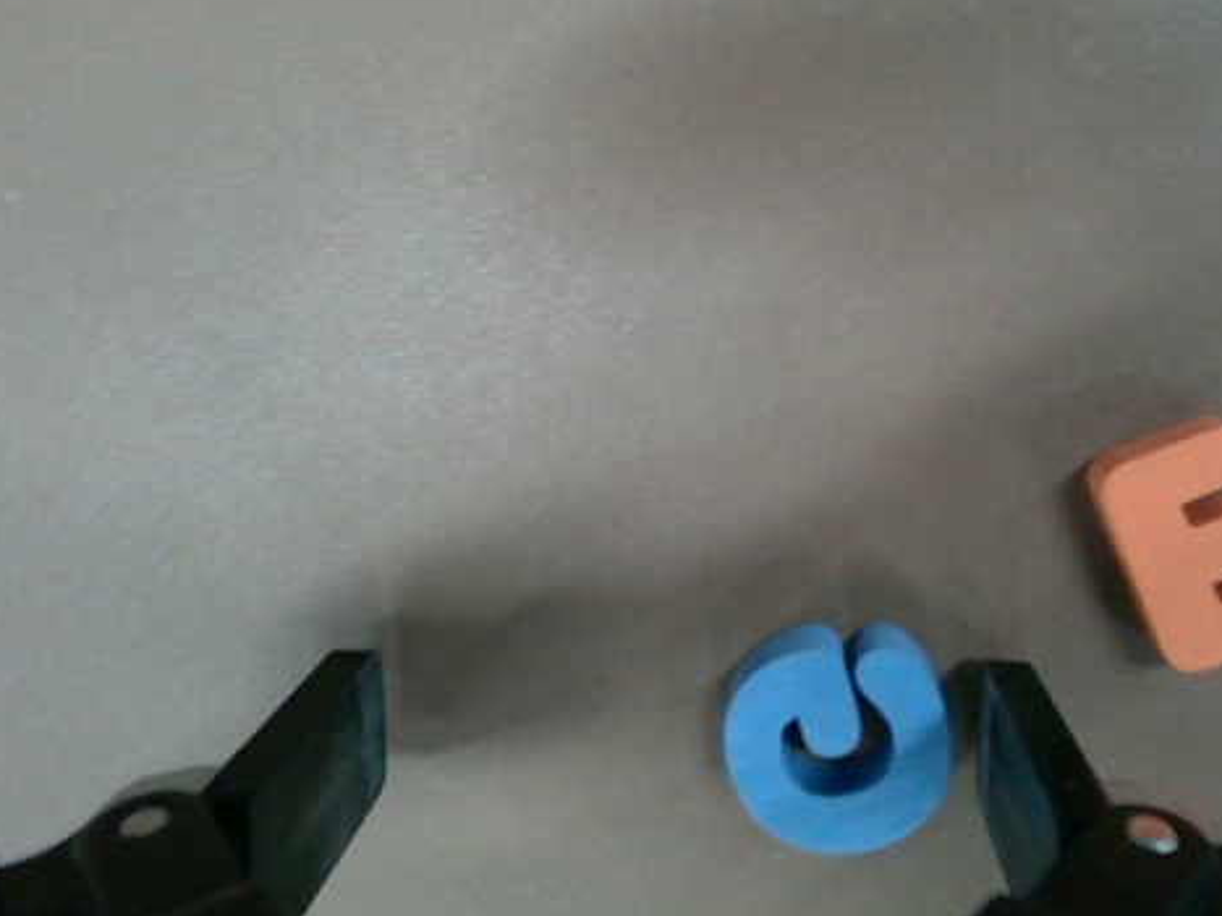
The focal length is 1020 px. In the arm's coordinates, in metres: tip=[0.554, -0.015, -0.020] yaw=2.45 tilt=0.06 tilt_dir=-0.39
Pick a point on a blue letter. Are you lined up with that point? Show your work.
Blue letter: at (838, 734)
Spot straight below the gripper: (682, 708)
Gap right in the image ≈ 0.025 m
Gap up in the image ≈ 0.006 m (measured parallel to the ground, though from here the point appears below the landing spot)
Image right, in the arm's axes = (cos(yaw), sin(yaw)) = (cos(2.45), sin(2.45)) = (-0.770, 0.638)
Image up, in the arm's axes = (-sin(yaw), cos(yaw)) = (-0.638, -0.770)
Move = gap right × image right + gap up × image up = 0.025 × (-0.770, 0.638) + 0.006 × (-0.638, -0.770) = (-0.023, 0.011) m
New position = tip + move = (0.554, -0.015) + (-0.023, 0.011) = (0.531, -0.004) m
Distance to move = √((-0.023)² + 0.011²) = 0.025 m
Lined up (within 0.02 m)? 0.025 ≥ 0.02, so no
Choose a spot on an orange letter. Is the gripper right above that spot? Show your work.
Orange letter: at (1199, 545)
Spot straight below the gripper: (682, 708)
Gap right in the image ≈ 0.073 m
Gap up in the image ≈ 0.034 m
Image right, in the arm's axes = (cos(yaw), sin(yaw)) = (cos(2.45), sin(2.45)) = (-0.770, 0.638)
Image up, in the arm's axes = (-sin(yaw), cos(yaw)) = (-0.638, -0.770)
Move = gap right × image right + gap up × image up = 0.073 × (-0.770, 0.638) + 0.034 × (-0.638, -0.770) = (-0.078, 0.020) m
New position = tip + move = (0.554, -0.015) + (-0.078, 0.020) = (0.476, 0.005) m
Distance to move = √((-0.078)² + 0.020²) = 0.081 m
Lined up (within 0.02 m)? 0.081 ≥ 0.02, so no
